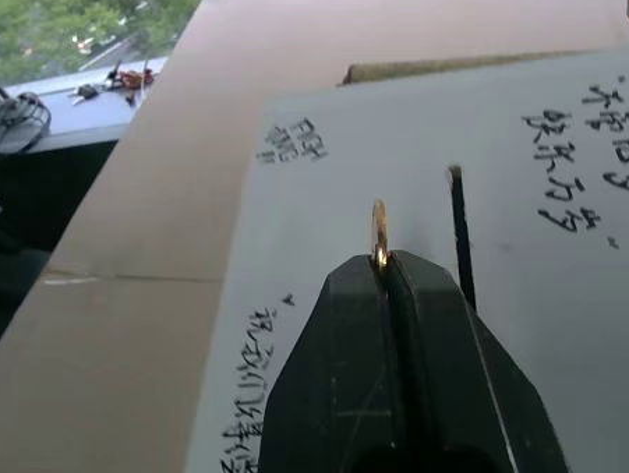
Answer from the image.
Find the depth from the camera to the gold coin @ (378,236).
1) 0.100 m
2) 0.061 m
1)
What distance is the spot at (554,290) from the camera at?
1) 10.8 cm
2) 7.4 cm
1)
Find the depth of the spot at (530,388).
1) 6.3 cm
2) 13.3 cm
1)
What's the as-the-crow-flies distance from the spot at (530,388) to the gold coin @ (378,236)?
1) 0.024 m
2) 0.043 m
2)
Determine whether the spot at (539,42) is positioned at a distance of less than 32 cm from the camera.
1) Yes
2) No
2)
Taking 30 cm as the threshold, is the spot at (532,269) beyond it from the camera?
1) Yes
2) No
2)
